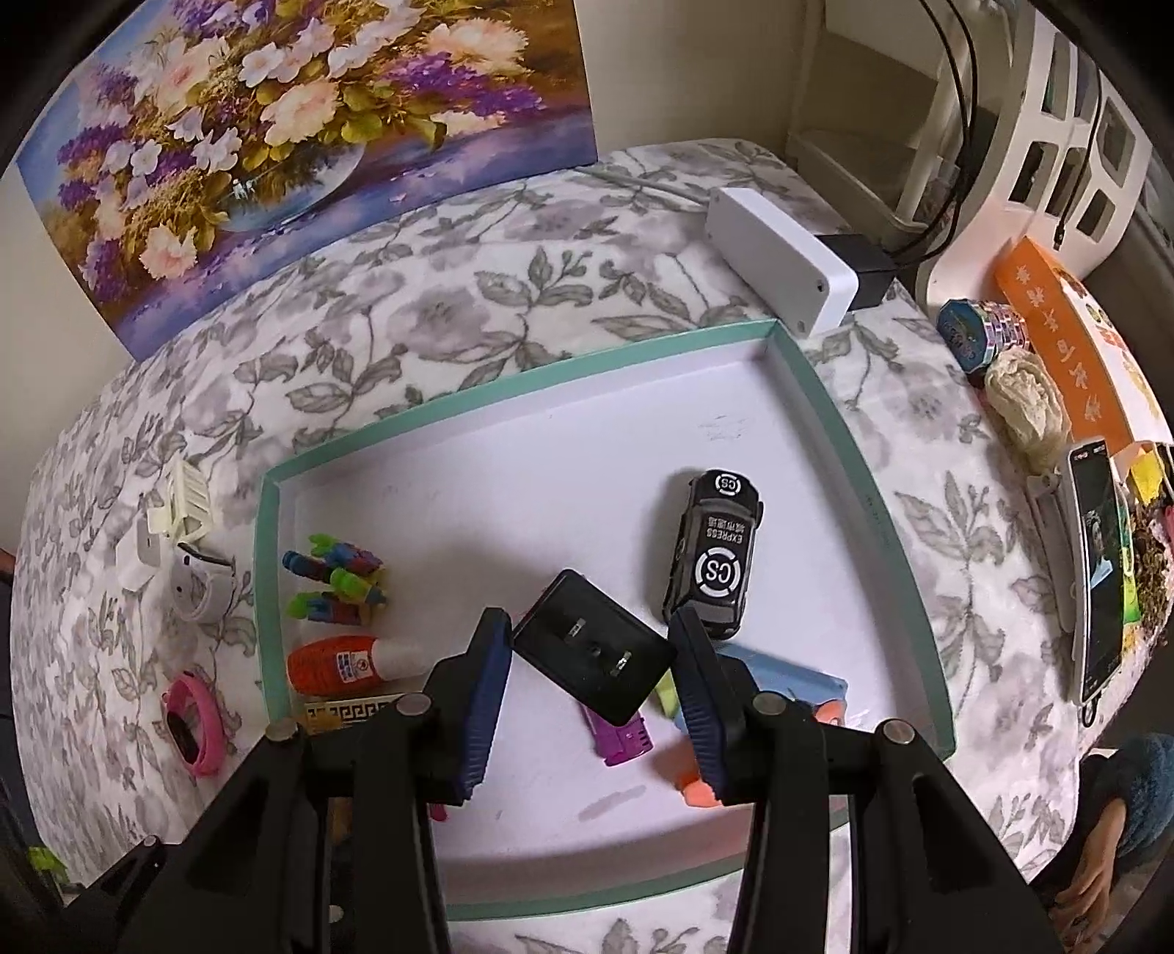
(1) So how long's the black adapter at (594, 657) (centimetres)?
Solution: Around 3.9 cm, longest side.
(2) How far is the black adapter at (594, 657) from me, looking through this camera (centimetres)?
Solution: The depth is 11.3 cm.
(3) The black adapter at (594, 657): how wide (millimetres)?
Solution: Best guess: 27 mm.
